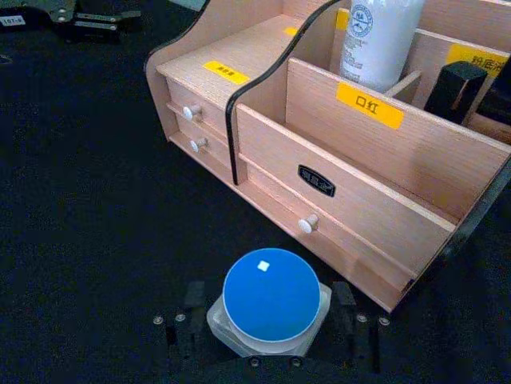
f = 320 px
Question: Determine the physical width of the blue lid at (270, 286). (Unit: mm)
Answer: 52 mm.

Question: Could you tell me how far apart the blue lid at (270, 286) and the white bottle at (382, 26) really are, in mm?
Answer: 170 mm.

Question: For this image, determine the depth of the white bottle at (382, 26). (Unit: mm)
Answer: 192 mm.

